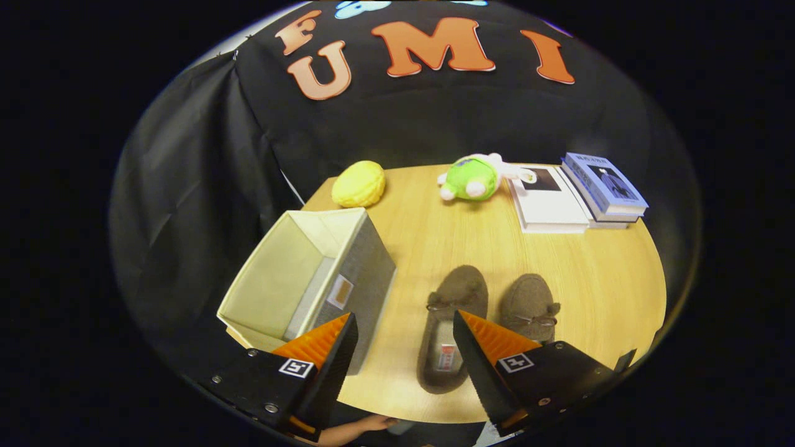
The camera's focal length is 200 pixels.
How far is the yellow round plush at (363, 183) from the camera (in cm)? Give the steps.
Real span ≈ 15.4 cm
Endpoints: (332, 185), (386, 183)
Span in the image = sqrt((386 - 332)^2 + (185 - 183)^2) = 54 px
Distance from the camera = focal length * real span / span in the image = 200 * 15.4 / 54 = 57.0 cm
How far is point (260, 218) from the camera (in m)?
0.84
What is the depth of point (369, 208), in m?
0.59
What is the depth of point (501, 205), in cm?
45.7
